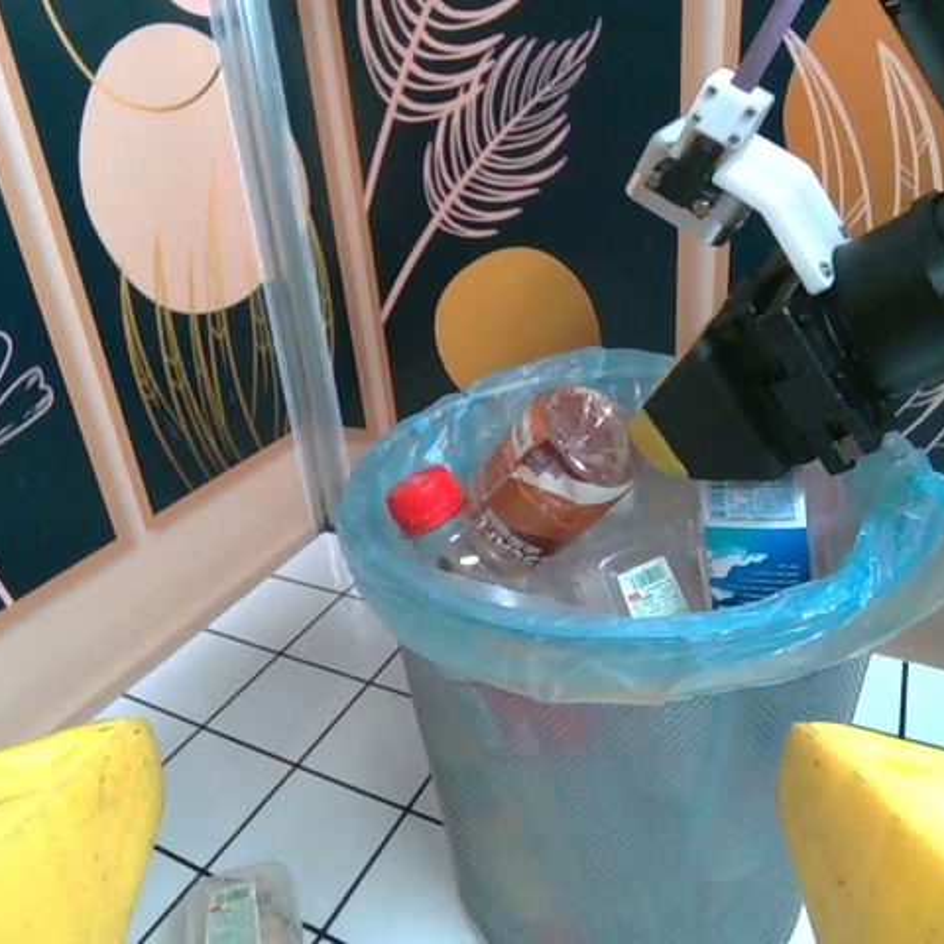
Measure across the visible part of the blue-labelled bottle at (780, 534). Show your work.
Actual span ≈ 5.7 cm
Endpoints: (705, 547), (855, 522)
Span in the image = sqrt((855 - 705)^2 + (547 - 522)^2) = 152 px
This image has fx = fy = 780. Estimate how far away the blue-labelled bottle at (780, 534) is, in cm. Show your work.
Depth = focal length * actual span / span in the image = 780 * 5.7 / 152 = 29.2 cm
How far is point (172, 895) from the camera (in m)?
0.50
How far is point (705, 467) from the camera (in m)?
0.30
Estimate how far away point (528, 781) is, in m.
0.34
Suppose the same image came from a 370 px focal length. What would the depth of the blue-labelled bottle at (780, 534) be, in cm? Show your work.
Depth = focal length * actual span / span in the image = 370 * 5.7 / 152 = 13.9 cm
